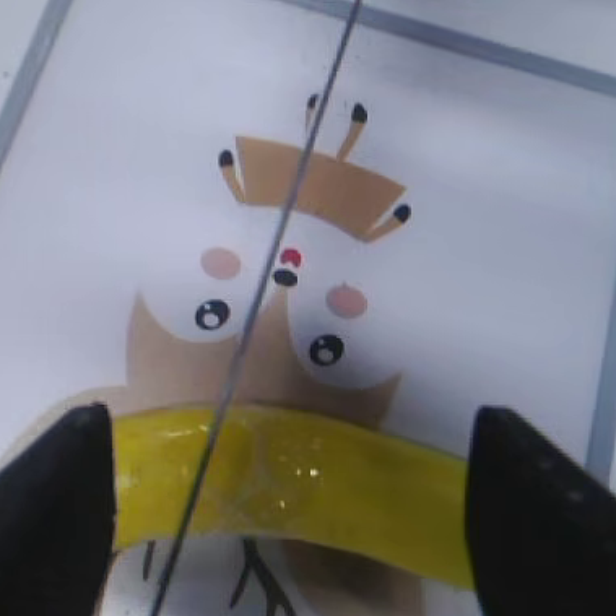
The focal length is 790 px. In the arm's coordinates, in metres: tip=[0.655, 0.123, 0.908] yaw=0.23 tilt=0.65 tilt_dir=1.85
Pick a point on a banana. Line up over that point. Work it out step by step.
Banana: at (291, 475)
Going straight down, the gripper lands at: (296, 481)
Error right in the picture ≈ -0.001 m
Error up in the picture ≈ 0.002 m
Picture right, in the arm's axes = (cos(yaw), sin(yaw)) = (cos(0.23), sin(0.23)) = (0.974, 0.228)
Picture up, in the arm's axes = (-sin(yaw), cos(yaw)) = (-0.228, 0.974)
Move = error right * picture right + error up * picture up = -0.001 * (0.974, 0.228) + 0.002 * (-0.228, 0.974) = (-0.001, 0.002) m
Target = tip + move = (0.655, 0.123) + (-0.001, 0.002) = (0.654, 0.125) m
Distance to move = sqrt((-0.001)^2 + 0.002^2) = 0.002 m
Lined up to begin with (within 0.02 m)? 0.002 < 0.02, so yes
